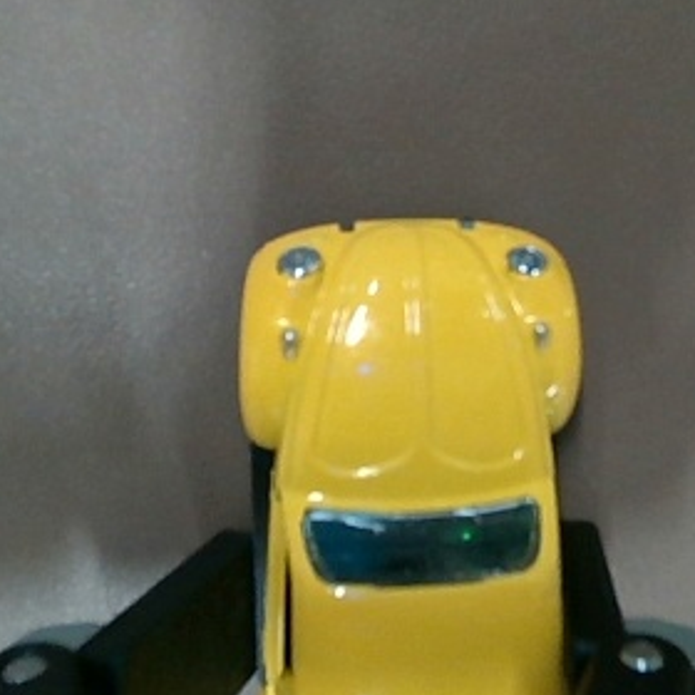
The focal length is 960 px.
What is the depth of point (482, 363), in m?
0.128
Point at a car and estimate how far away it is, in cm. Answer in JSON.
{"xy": [405, 343], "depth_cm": 12.6}
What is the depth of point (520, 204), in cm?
14.7
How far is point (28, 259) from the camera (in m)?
0.138
